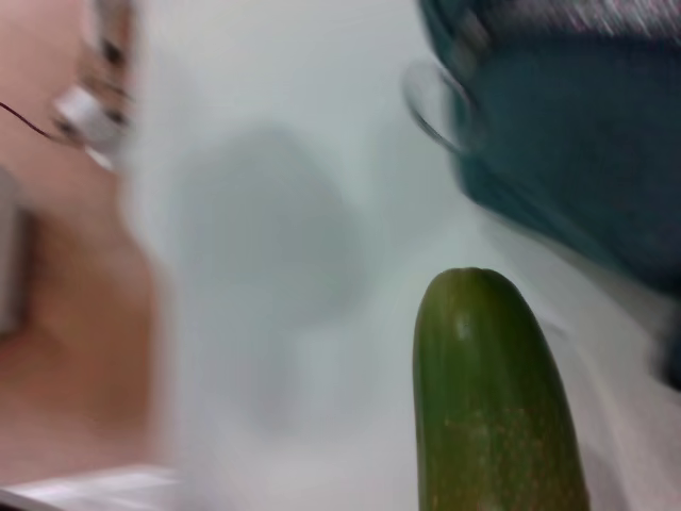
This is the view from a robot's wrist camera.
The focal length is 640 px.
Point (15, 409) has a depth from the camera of 102.4 centimeters.
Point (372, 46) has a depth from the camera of 32.8 centimeters.
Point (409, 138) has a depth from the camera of 29.5 centimeters.
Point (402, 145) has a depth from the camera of 29.4 centimeters.
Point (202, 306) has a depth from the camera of 29.1 centimeters.
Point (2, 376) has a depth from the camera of 105.4 centimeters.
